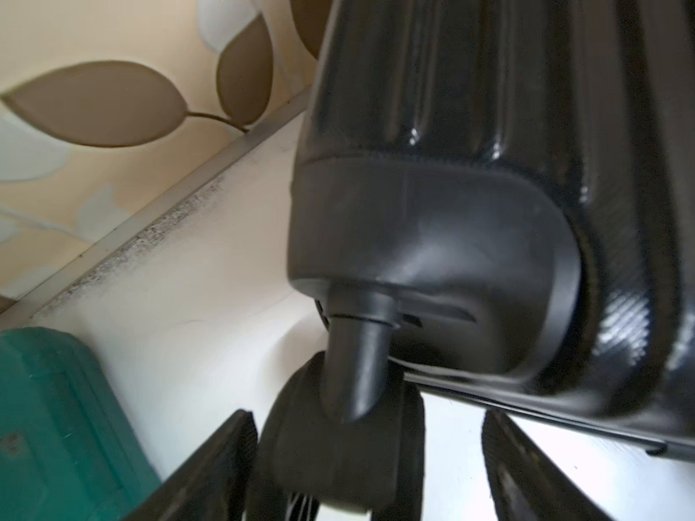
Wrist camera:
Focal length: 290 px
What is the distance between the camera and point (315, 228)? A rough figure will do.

7 centimetres

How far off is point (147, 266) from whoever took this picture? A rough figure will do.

30 centimetres

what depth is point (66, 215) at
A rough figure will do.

28 centimetres

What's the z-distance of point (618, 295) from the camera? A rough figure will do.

6 centimetres

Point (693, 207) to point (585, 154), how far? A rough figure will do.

3 centimetres

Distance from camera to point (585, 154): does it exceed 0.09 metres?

nope

